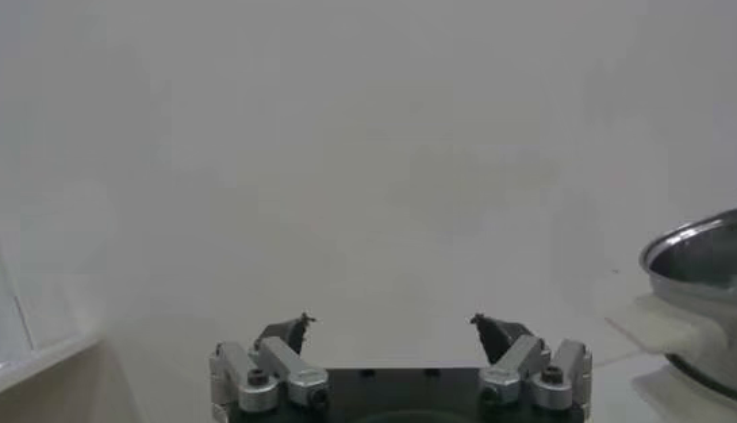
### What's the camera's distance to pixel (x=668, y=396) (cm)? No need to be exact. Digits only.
30

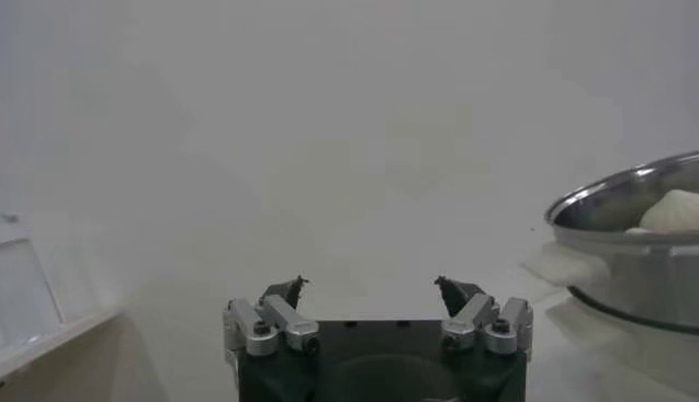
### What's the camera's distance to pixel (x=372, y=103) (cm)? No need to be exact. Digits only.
62

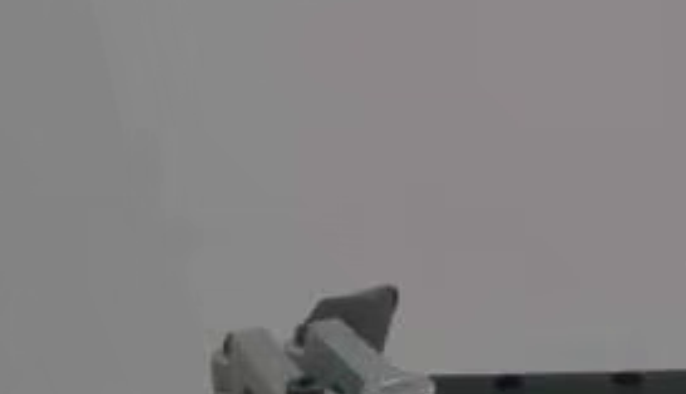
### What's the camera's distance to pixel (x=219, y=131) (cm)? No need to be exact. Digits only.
60

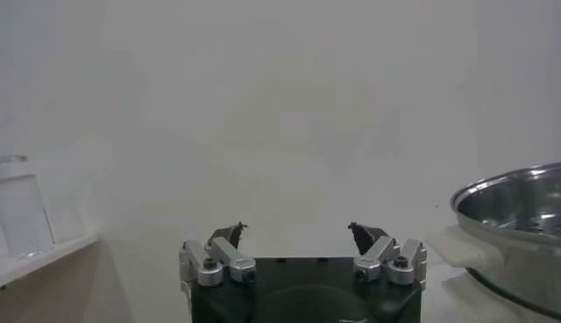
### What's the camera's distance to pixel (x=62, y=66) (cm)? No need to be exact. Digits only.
61

